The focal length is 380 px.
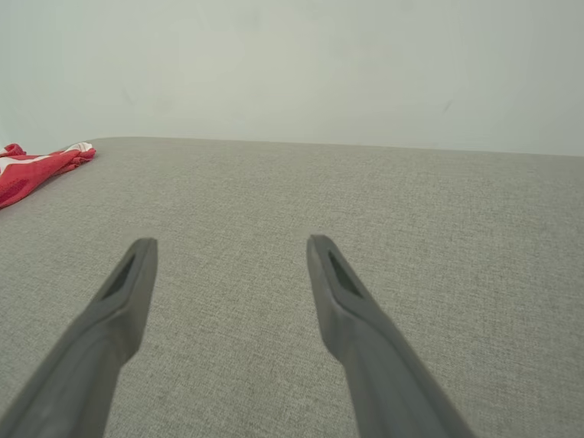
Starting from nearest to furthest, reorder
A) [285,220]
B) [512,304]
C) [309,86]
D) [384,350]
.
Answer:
[384,350], [512,304], [285,220], [309,86]

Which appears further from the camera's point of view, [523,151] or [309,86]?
[309,86]

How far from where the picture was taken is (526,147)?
519 mm

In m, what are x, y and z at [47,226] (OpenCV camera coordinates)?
(-0.230, 0.006, 0.327)

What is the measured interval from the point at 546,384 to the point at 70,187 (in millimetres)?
443

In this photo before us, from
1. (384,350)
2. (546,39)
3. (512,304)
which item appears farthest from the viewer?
(546,39)

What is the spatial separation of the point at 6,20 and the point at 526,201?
1012 mm

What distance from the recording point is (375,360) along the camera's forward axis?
0.07 meters

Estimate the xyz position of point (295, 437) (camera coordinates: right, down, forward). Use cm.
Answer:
(0.2, 9.5, 15.8)

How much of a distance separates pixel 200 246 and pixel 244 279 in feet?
0.18

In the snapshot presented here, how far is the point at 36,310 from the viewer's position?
238mm

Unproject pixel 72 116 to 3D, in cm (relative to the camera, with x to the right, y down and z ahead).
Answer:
(-50.5, -24.0, 81.8)

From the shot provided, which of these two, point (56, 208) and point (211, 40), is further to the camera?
point (211, 40)

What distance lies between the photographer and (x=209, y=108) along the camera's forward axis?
66.9cm

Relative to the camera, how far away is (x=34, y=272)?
0.27 metres

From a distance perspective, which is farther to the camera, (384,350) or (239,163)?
(239,163)

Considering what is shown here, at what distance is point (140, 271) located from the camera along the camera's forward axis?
0.09m

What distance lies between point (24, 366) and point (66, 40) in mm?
748

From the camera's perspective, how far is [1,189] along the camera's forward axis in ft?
1.23

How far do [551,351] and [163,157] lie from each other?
411 mm

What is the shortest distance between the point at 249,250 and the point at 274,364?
0.09 meters

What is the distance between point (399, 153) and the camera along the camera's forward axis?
1.303 feet

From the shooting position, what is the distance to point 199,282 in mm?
240
